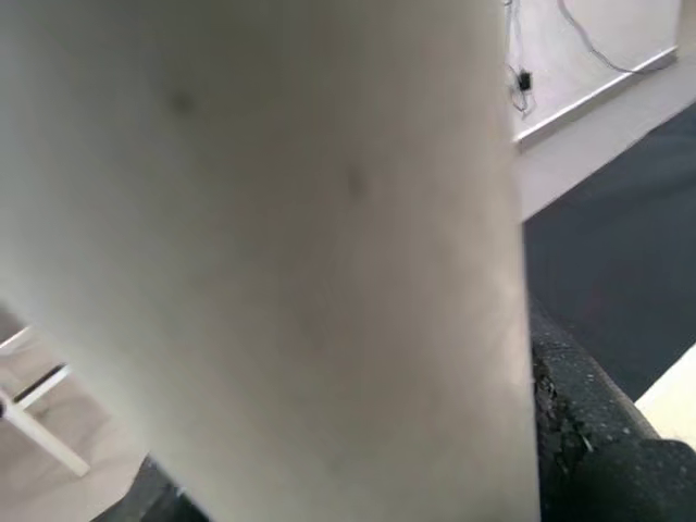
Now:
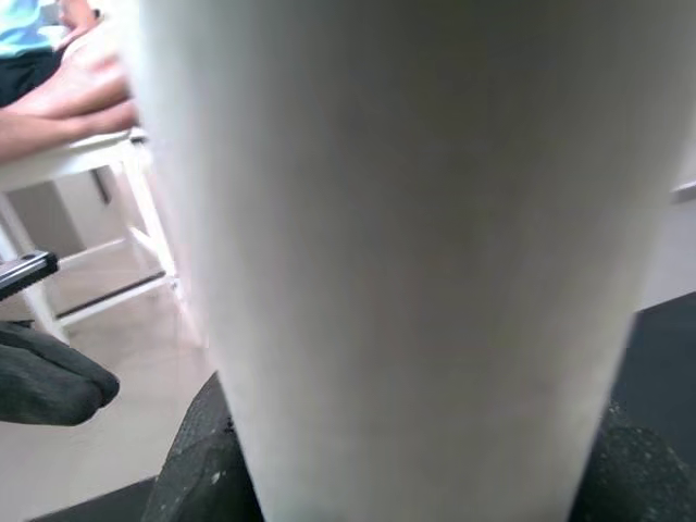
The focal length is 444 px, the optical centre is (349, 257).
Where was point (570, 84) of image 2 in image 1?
out of view
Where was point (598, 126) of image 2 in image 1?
out of view
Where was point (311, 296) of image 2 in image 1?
out of view
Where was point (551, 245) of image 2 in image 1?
out of view
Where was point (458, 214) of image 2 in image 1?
out of view
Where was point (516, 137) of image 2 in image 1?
out of view
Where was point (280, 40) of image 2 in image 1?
out of view
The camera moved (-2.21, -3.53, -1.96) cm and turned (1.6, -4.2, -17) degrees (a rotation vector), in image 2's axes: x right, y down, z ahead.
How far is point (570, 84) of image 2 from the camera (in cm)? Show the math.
In image 1: out of view, so can't triangulate
Depth by eye ≈ 3.9 cm
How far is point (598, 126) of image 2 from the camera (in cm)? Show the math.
In image 1: out of view, so can't triangulate
Depth by eye ≈ 4.0 cm
